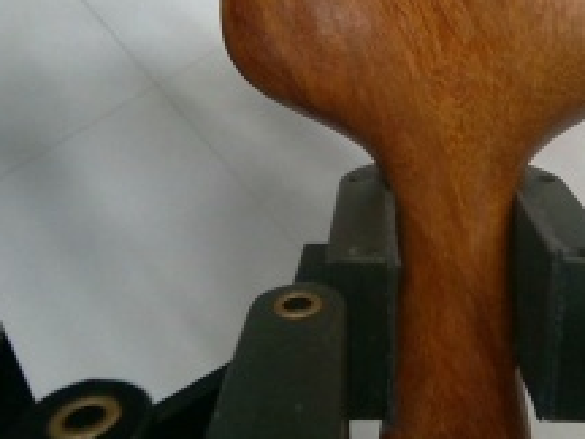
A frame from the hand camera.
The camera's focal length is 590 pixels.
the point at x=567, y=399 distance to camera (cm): 7.2
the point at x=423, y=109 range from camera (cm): 7.8
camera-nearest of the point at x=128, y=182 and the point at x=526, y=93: point at x=526, y=93
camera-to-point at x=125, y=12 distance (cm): 35.2
